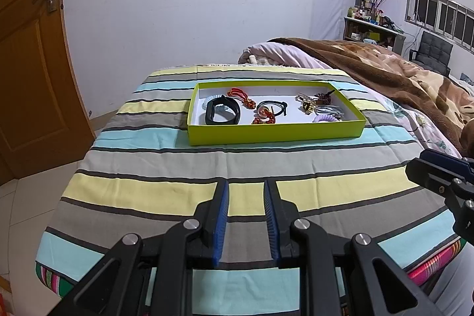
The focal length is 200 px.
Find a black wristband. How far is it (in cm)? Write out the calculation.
Location: (230, 102)
Opposite edges: (206, 110), (240, 110)
Span in the image = 240 - 206 = 34 px
Real span: about 5.4 cm
Depth = focal length * real span / span in the image = 200 * 5.4 / 34 = 31.8 cm
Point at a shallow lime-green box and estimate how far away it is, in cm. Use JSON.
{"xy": [296, 126], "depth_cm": 27.4}
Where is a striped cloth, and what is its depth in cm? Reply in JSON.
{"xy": [140, 178], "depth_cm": 22.0}
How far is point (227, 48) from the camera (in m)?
1.455
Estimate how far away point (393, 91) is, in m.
0.606
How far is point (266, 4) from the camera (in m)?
1.401
